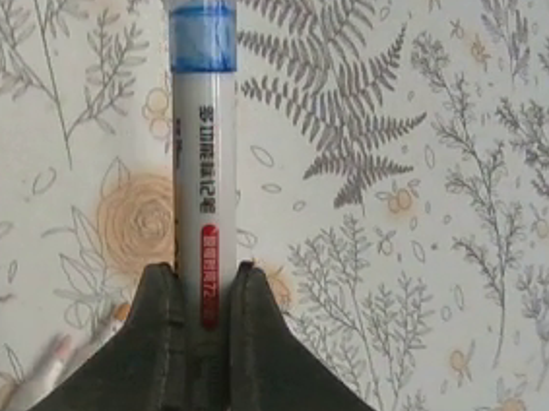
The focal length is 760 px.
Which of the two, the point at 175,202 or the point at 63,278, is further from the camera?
the point at 63,278

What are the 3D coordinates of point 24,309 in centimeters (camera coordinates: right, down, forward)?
(-8.4, 3.5, 25.1)

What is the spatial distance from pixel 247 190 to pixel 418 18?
0.428 ft

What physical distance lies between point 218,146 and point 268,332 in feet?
0.115

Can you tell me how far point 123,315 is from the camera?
0.863ft

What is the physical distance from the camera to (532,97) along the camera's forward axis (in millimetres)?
405

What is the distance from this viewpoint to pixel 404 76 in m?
0.357

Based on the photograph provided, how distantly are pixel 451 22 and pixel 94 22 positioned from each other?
0.608ft

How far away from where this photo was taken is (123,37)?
0.280 meters

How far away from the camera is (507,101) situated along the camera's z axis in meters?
0.394

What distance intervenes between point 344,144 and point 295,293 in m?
0.069

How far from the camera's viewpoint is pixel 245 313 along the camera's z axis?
116 mm

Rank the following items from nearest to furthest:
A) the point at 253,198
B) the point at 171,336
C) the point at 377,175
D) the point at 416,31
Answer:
the point at 171,336 < the point at 253,198 < the point at 377,175 < the point at 416,31

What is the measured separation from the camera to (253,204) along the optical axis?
30.4 cm

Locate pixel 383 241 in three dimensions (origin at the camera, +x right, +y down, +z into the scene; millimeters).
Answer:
(47, 15, 339)

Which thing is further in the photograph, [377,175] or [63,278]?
[377,175]

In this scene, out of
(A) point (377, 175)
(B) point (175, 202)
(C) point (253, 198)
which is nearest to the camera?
(B) point (175, 202)

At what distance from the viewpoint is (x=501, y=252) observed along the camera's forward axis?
0.379 m

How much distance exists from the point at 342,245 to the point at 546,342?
13.4 cm

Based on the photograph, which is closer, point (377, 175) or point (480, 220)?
point (377, 175)

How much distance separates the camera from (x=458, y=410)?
0.353 m

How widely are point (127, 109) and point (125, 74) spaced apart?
0.013 meters

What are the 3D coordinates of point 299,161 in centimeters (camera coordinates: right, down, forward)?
(1.0, -1.8, 31.9)
